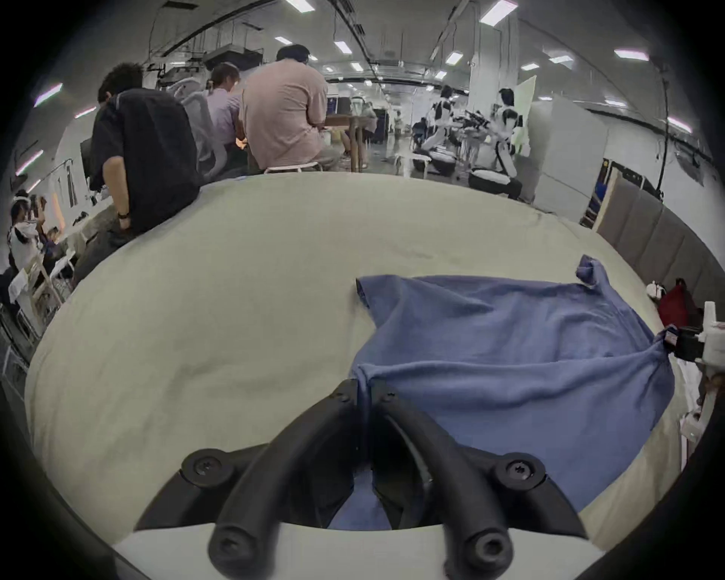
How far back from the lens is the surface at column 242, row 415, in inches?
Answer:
Depth: 5.3 inches.
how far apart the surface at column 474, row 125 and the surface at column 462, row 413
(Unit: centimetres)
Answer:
Looks like 323.2 centimetres.
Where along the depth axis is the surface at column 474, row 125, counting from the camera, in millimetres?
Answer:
2014 millimetres or so.
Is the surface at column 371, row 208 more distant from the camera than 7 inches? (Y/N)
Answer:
Y.
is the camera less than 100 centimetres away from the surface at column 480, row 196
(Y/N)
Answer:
Y.
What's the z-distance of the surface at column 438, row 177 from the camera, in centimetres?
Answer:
I'd estimate 288.1 centimetres.
